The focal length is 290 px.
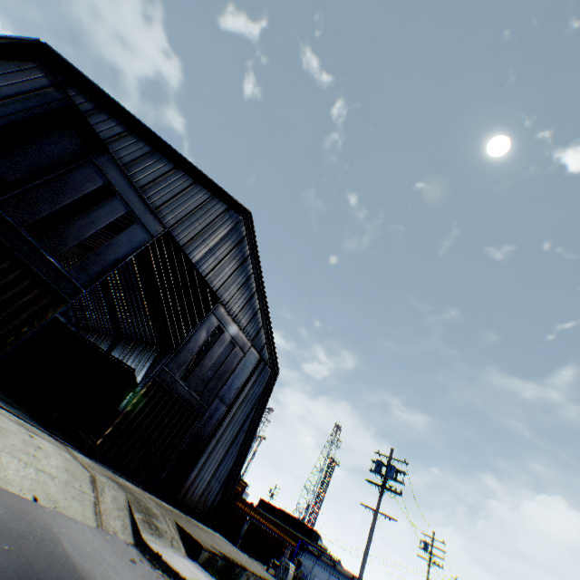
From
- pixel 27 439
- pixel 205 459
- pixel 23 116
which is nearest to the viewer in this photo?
pixel 27 439

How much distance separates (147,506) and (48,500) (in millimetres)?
5051

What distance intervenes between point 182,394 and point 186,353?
7.93 ft

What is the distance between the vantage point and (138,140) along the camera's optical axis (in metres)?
15.7

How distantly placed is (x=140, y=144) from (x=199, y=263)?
7.21 meters

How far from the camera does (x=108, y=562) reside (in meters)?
6.82

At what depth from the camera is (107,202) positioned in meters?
14.3

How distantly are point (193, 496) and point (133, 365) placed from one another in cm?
2312

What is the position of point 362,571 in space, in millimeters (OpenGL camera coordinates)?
(4033, -15752, -16234)

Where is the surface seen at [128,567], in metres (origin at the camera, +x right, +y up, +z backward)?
(-4.04, -6.94, -7.25)

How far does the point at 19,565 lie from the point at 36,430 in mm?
8833

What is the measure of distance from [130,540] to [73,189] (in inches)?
553

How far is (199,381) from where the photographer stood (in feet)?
60.9

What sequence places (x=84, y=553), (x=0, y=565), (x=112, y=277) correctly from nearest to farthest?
(x=0, y=565), (x=84, y=553), (x=112, y=277)

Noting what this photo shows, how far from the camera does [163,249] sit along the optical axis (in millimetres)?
30234

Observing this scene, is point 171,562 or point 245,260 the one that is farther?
point 245,260

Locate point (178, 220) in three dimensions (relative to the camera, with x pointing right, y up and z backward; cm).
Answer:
(-671, 419, -1753)

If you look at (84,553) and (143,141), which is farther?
(143,141)

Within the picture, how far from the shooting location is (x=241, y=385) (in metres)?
21.4

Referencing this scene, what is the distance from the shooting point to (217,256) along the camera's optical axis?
19734 millimetres

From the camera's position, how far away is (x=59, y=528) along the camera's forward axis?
268 inches

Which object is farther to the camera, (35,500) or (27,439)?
(27,439)

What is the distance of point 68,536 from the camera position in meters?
6.77
